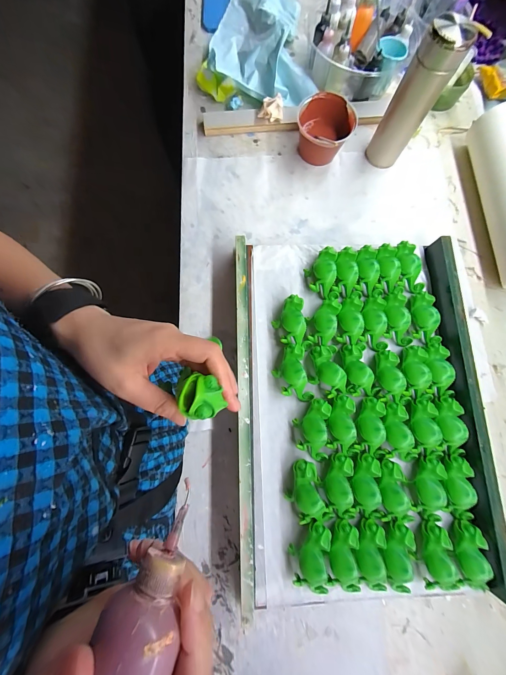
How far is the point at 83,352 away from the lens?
20.5 cm

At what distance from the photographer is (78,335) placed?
207mm

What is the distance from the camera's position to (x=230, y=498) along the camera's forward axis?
1.444ft

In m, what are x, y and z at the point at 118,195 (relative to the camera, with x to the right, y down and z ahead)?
(-0.767, -0.809, 1.528)

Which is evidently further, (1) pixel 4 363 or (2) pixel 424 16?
(2) pixel 424 16

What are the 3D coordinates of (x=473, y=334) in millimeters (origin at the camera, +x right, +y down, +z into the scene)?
(423, -5, 515)

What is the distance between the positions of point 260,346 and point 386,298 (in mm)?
245

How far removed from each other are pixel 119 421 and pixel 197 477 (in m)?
0.262

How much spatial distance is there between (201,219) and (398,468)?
56.8 cm

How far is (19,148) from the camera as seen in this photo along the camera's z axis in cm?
142.4

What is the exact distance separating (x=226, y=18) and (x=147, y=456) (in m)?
0.949

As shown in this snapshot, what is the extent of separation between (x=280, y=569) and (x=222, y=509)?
0.122 meters

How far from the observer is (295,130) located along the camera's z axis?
0.587 m

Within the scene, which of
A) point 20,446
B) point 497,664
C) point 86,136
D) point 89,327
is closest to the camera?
point 20,446

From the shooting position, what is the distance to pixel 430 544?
1.341 feet

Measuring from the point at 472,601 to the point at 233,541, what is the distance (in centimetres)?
38.9

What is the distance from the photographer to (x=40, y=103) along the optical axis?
146.9 cm

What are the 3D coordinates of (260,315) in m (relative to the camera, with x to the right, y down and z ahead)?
(0.013, -0.041, 0.497)

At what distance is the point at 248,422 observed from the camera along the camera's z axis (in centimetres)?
41.3

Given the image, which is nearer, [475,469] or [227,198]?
[475,469]

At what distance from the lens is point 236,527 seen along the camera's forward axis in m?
0.431

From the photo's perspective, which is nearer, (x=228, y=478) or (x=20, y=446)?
(x=20, y=446)

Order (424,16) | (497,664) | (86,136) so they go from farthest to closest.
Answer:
1. (86,136)
2. (424,16)
3. (497,664)
